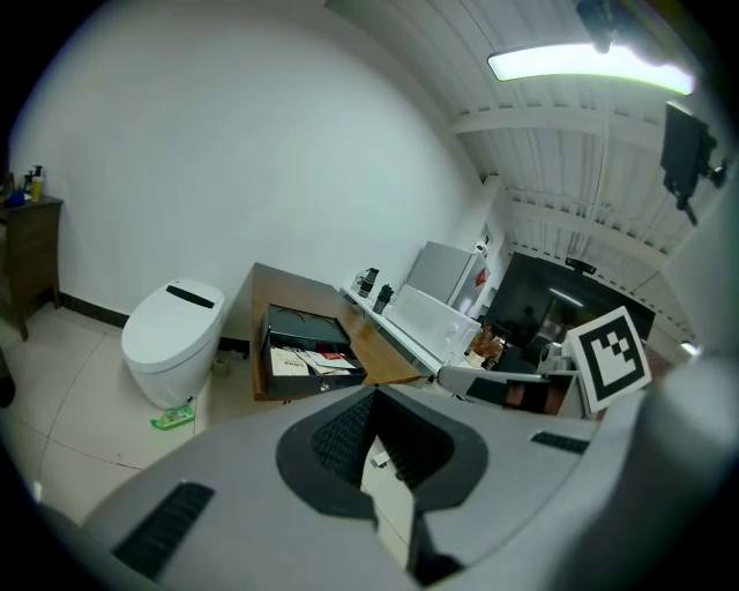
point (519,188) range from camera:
68.8 inches
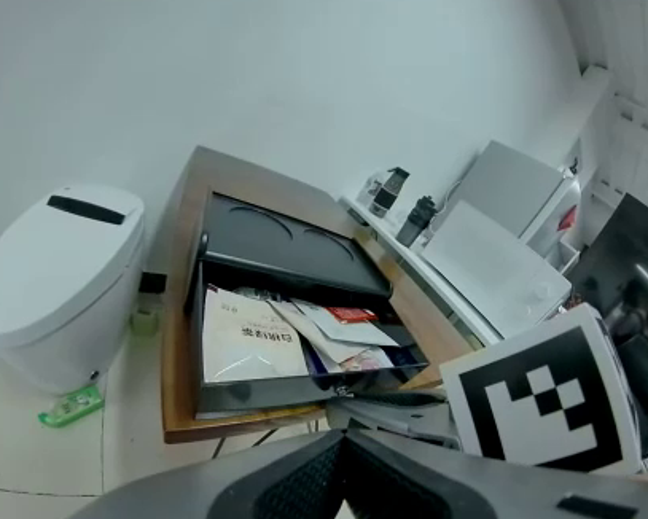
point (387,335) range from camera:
11.2 inches
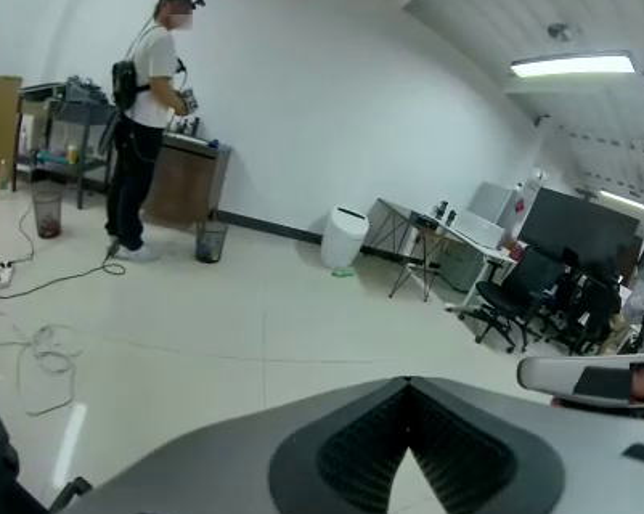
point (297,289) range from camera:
75.7 inches
